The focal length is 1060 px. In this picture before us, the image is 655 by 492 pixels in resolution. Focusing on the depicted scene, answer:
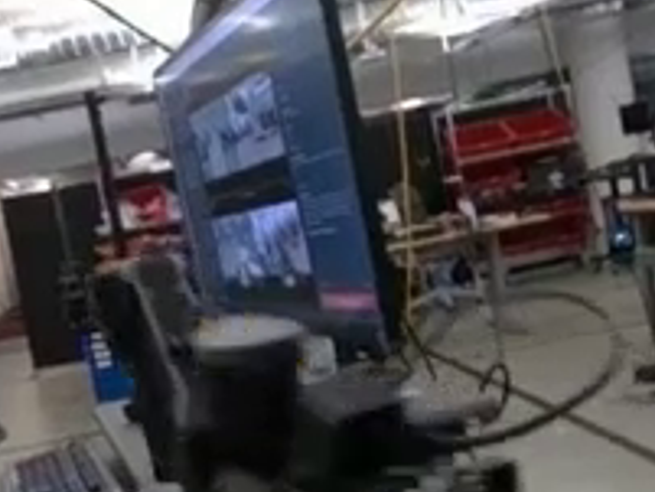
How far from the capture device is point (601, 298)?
19.779 ft

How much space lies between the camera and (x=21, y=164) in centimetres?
540.5

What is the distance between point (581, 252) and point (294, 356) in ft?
18.423

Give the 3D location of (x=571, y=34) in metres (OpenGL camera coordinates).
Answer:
(1.252, 1.093, -5.895)

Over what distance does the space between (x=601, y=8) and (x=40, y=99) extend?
9.678 feet

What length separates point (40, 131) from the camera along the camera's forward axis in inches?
213.43

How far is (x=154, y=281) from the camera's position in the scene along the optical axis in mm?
794

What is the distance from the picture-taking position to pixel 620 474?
4.077 meters

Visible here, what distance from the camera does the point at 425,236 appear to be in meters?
5.836

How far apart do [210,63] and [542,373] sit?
14.482 feet

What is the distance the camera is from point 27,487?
1.471 metres

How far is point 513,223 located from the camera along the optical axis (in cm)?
586.6

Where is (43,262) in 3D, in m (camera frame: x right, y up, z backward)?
(-1.494, -0.084, -5.454)

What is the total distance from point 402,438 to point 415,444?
0.012 metres

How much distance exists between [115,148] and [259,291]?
13.773ft

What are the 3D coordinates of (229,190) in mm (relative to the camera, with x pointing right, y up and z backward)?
(-139, 75, -1477)

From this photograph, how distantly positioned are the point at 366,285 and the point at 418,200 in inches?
186.83

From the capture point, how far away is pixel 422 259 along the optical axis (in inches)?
232.97
